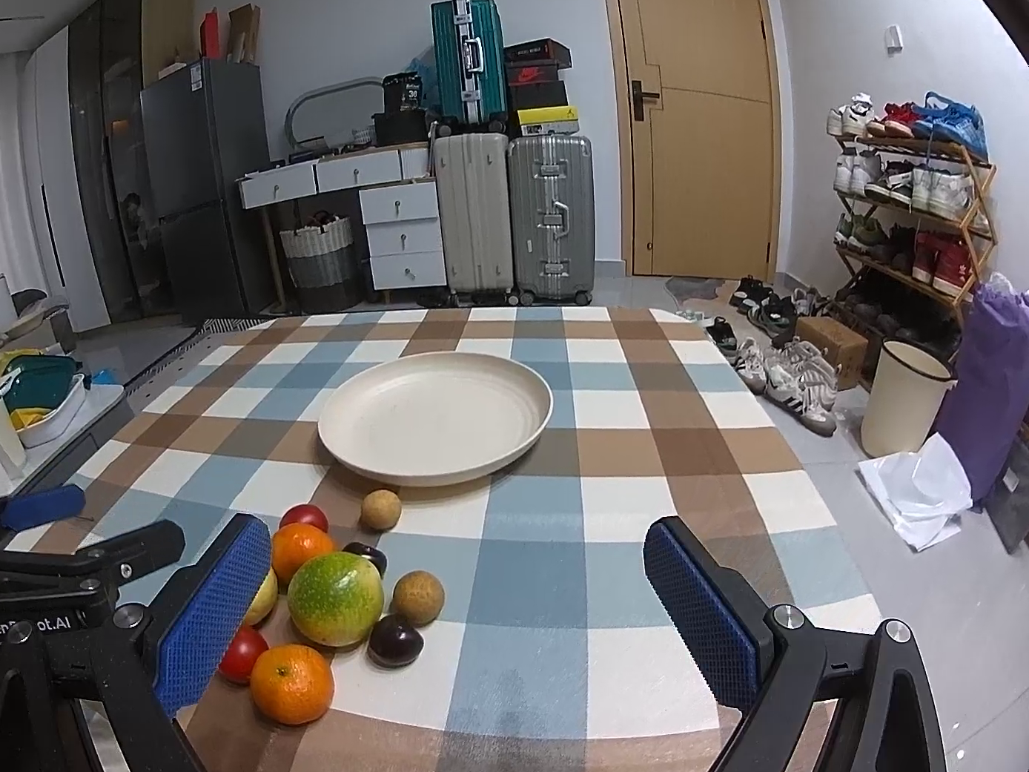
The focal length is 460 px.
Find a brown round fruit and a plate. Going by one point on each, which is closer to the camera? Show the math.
Brown round fruit: at (417, 598), depth ≈ 20.4 cm
Plate: at (425, 417), depth ≈ 38.0 cm
Depths: 20.4 < 38.0
Closer to the camera: brown round fruit
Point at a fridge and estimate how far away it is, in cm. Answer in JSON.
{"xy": [203, 113], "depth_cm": 171.5}
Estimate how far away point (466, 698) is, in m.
0.172
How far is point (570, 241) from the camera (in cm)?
188.3
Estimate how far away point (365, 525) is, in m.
0.280
